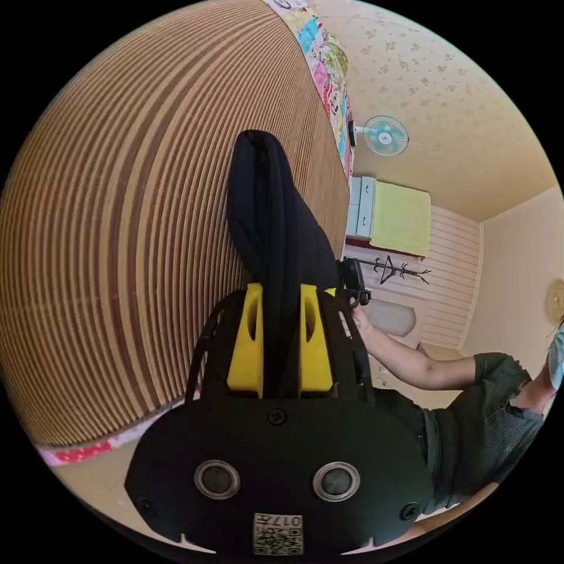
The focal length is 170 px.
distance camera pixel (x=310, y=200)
17.5 in from the camera.
